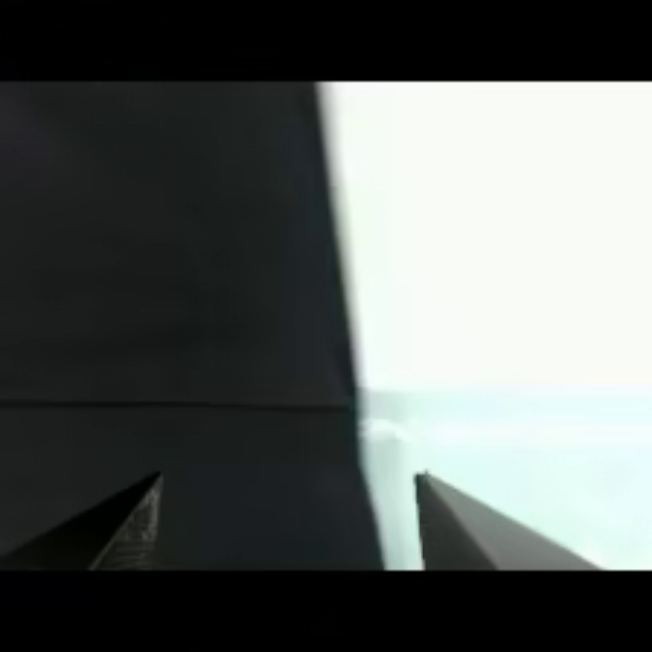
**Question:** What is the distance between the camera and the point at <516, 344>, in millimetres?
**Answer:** The camera is separated from the point at <516, 344> by 233 millimetres.

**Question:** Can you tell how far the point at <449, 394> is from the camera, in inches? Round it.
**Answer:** The point at <449, 394> appears at a camera distance of 10 inches.

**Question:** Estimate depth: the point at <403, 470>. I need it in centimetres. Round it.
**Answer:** Measured from the camera, the point at <403, 470> is 28 centimetres away.

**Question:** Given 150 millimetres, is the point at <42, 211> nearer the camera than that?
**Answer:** No.

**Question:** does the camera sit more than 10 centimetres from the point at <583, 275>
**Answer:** Yes.

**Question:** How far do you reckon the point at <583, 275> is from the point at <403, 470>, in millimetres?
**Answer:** Straight-line distance, the point at <583, 275> to the point at <403, 470>: 107 millimetres.

